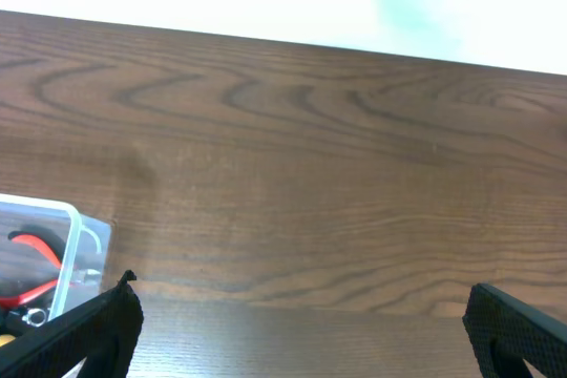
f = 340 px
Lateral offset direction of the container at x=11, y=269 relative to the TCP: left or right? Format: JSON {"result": "left"}
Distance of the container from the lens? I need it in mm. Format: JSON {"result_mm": 389}
